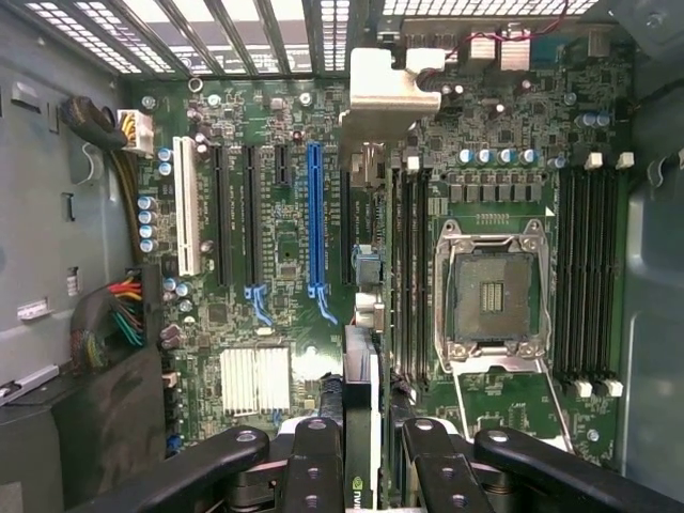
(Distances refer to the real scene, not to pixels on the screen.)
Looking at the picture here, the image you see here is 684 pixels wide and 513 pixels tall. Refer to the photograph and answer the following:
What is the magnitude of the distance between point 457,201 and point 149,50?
0.199 m

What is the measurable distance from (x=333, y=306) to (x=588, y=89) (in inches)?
8.56

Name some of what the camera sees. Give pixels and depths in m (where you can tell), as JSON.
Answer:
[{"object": "green motherboard", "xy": [267, 320], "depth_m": 0.267}, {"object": "silver end bracket", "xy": [389, 83]}, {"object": "gpu", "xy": [361, 375], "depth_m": 0.136}, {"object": "empty CPU socket", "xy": [493, 294], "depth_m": 0.280}]

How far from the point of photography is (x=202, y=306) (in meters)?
0.279

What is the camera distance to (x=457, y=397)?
263mm

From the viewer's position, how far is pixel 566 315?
0.282 metres

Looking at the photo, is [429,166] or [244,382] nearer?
[429,166]

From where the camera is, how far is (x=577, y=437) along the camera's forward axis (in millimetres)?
291

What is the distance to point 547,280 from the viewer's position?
280 mm

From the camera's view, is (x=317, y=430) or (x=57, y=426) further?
(x=57, y=426)

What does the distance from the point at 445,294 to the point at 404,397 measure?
152 millimetres

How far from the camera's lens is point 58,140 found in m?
0.207

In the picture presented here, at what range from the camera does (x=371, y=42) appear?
24.6 centimetres

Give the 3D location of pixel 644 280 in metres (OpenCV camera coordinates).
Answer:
(0.194, 0.012, 0.266)

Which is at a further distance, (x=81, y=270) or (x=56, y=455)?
(x=81, y=270)

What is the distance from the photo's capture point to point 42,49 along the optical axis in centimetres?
19.5

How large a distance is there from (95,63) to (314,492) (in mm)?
257

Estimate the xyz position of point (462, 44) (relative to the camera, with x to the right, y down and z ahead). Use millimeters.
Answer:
(72, -129, 248)
